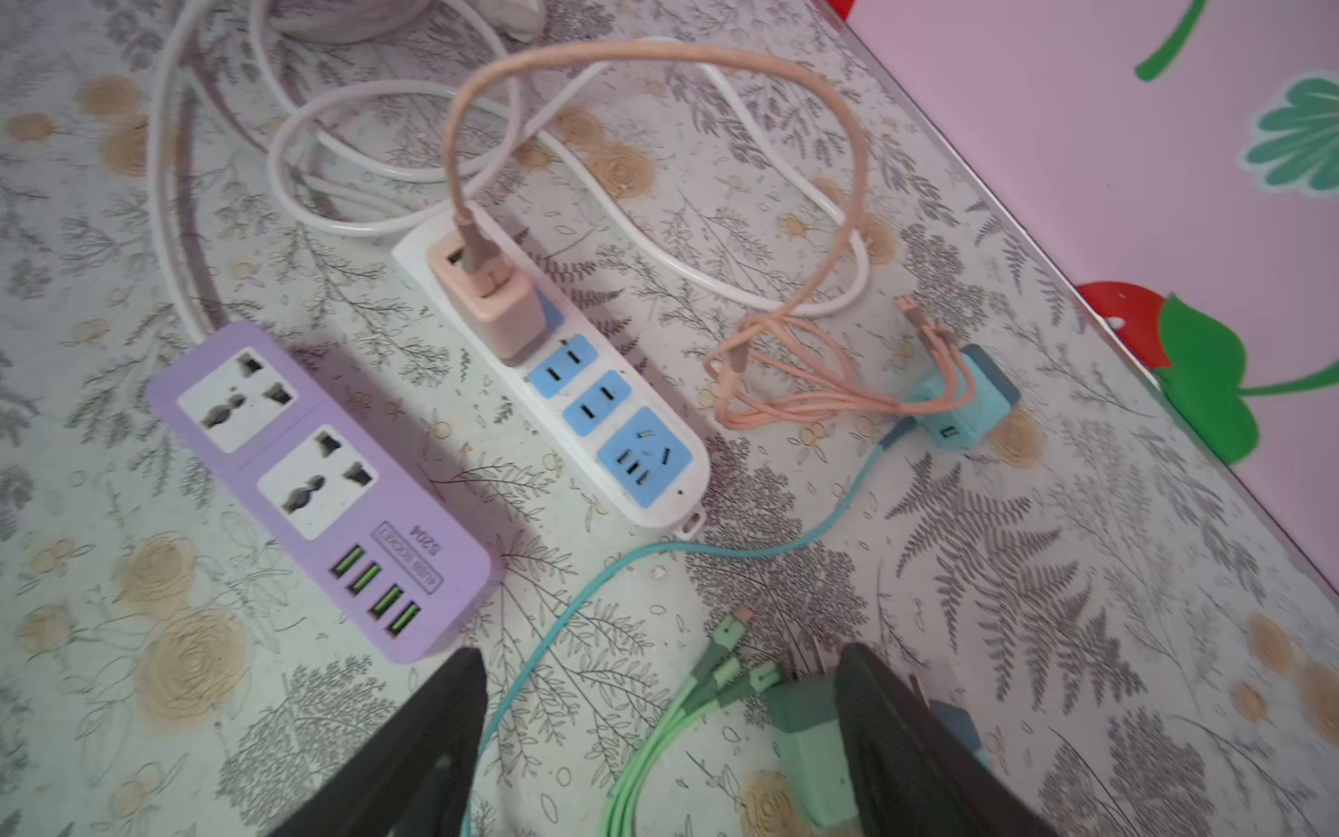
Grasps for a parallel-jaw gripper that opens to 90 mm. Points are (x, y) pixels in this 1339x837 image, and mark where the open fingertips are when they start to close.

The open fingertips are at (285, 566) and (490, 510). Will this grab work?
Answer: Yes

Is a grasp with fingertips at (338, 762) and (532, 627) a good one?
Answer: No

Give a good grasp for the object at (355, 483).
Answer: [[274, 557], [409, 431]]

